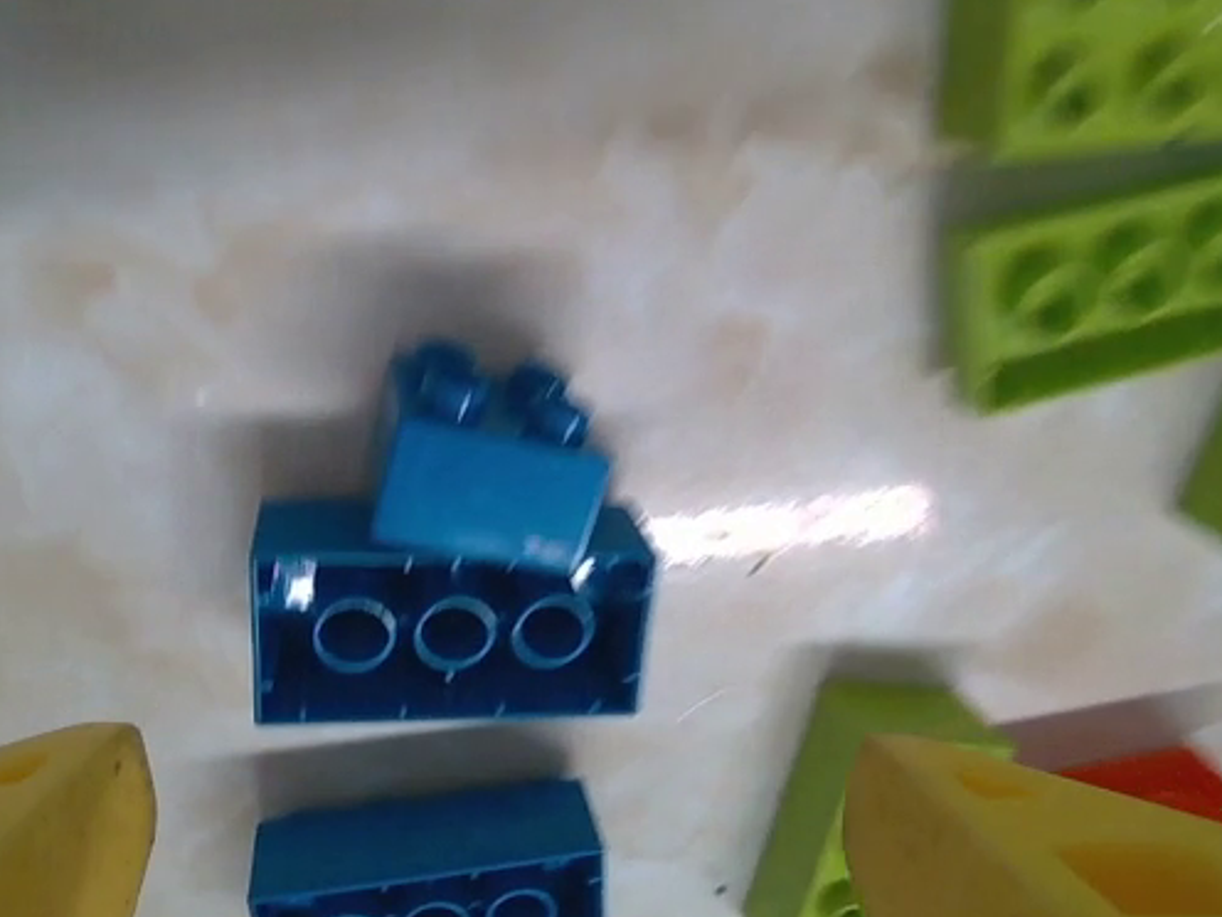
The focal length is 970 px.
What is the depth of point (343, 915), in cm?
17.1
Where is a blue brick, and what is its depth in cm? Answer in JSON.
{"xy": [370, 632], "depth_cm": 15.6}
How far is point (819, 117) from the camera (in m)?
0.156
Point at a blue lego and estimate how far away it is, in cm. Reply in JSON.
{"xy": [447, 896], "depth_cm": 17.5}
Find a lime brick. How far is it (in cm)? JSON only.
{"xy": [1132, 28], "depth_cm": 13.6}
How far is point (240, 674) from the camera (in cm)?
17.8
